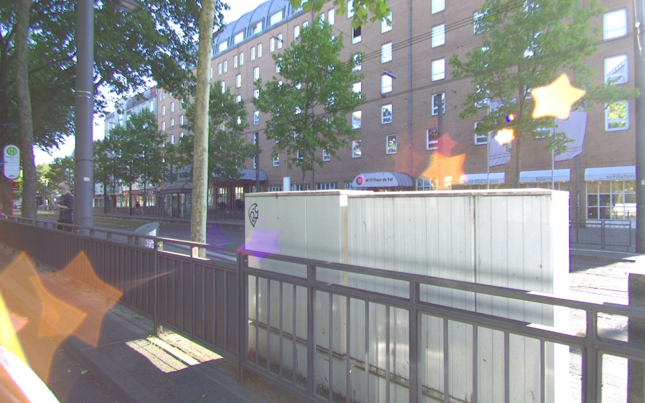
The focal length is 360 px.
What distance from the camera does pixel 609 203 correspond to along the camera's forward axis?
27.7 metres

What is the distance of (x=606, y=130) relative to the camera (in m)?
22.8

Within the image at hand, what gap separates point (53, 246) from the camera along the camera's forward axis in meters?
6.40

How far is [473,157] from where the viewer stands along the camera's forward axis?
27.8 metres

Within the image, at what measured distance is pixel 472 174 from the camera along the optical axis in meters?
27.8

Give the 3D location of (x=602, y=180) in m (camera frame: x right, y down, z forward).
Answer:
(17.30, -1.27, 22.90)

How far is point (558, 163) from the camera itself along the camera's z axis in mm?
24287

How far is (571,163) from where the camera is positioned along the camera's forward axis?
939 inches

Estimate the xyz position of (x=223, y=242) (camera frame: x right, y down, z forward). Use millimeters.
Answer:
(-4251, 1704, 15211)

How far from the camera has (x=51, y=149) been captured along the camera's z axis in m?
39.2

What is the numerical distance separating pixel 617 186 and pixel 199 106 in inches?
1057

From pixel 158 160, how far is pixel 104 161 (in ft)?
68.7

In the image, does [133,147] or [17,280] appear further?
[133,147]

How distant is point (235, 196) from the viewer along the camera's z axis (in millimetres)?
48717

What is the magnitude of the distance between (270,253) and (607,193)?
73.7 ft

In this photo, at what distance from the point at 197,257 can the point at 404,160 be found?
81.9 ft

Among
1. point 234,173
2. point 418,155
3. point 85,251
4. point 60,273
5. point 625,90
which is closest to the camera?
point 85,251

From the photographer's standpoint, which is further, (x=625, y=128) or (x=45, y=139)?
(x=45, y=139)

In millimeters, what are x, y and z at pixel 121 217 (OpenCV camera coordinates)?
(-21715, 1668, 37841)

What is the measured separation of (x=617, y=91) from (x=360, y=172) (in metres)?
23.9

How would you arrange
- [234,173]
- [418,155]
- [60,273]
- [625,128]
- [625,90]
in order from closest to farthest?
[60,273] → [625,90] → [625,128] → [234,173] → [418,155]

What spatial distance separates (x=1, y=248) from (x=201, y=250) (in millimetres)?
6086

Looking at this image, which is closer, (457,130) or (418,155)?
(457,130)
